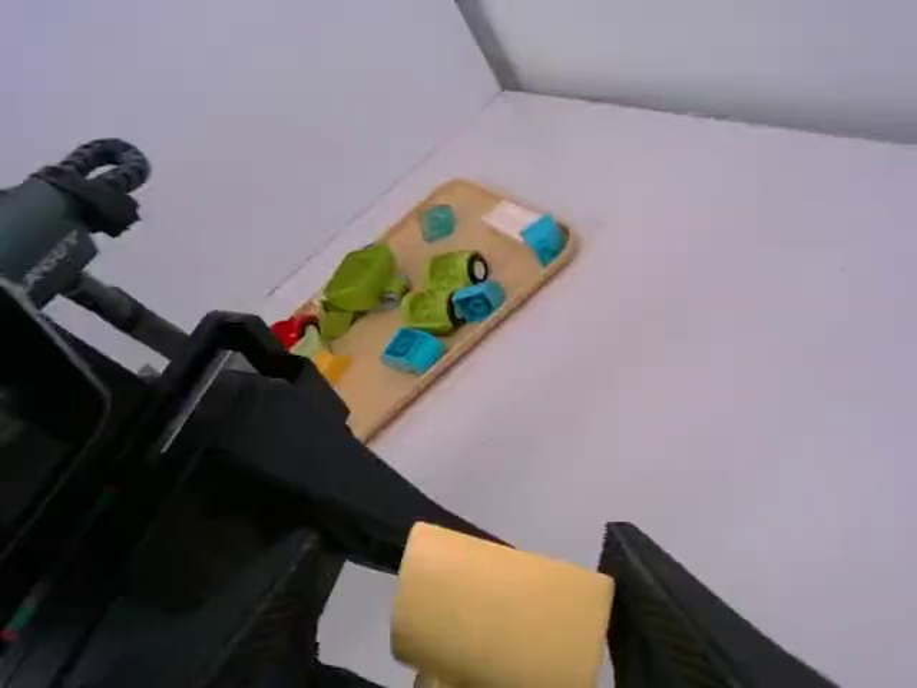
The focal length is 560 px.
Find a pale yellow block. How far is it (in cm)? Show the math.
Pixel: (489, 615)
Opposite edges: (397, 596), (603, 647)
Span in the image = sqrt((603 - 397)**2 + (647 - 596)**2) = 212 px
Real span ~ 3.1 cm
Depth = focal length * real span / span in the image = 560 * 3.1 / 212 = 8.2 cm
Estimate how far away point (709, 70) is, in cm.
50.3
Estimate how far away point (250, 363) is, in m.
0.142
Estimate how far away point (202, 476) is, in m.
0.110
